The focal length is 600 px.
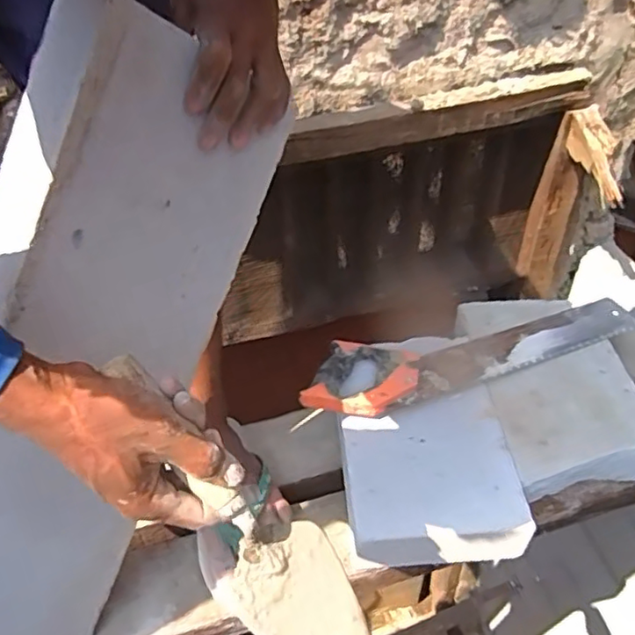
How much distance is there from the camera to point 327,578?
1.434ft

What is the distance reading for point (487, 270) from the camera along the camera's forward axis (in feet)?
4.137

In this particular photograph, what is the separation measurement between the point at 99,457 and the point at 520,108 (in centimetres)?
89.6

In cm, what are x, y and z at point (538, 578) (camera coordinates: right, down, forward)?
(65.5, 77.2, 178.1)

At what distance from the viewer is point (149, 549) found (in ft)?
2.380

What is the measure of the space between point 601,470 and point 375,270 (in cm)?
60.4

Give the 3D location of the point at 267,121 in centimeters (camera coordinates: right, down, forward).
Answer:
(-4.2, -16.3, 50.2)

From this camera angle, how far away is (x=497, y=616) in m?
2.093

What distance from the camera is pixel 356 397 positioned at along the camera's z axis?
749 millimetres

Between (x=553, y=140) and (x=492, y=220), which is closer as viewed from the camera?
(x=553, y=140)

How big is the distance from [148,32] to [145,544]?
601 mm

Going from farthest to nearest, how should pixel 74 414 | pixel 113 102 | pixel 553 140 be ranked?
pixel 553 140 > pixel 113 102 > pixel 74 414

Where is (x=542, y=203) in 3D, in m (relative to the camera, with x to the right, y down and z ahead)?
(0.428, -0.217, 1.146)

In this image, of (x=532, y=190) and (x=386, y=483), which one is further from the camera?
(x=532, y=190)

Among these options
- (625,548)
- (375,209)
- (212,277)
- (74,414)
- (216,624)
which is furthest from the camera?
(625,548)

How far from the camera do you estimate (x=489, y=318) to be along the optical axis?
91.1cm

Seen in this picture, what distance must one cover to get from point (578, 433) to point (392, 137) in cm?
52.2

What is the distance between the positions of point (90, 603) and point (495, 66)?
0.948m

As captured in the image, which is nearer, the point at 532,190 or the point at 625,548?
the point at 532,190

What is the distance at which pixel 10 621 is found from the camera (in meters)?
0.554

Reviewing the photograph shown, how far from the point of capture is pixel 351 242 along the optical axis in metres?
1.168

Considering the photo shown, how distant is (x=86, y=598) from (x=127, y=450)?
0.353m

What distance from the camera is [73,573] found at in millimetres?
593
